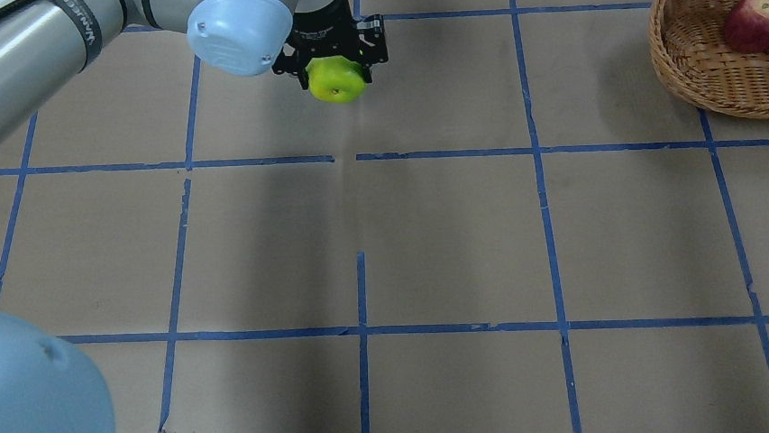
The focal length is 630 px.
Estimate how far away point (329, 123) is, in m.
0.91
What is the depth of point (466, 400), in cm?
74.5
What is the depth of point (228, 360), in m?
0.78
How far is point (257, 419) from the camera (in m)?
0.75
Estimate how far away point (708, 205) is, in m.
0.83
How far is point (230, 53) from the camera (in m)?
0.51
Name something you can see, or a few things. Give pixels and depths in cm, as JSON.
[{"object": "red yellow apple", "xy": [759, 23], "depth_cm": 84.4}, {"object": "wicker basket", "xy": [736, 39], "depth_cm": 88.3}]
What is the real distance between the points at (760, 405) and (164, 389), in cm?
70.1
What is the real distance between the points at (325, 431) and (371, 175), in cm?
33.1
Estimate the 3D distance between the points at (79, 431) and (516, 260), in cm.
64.3
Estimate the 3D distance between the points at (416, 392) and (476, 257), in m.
0.19
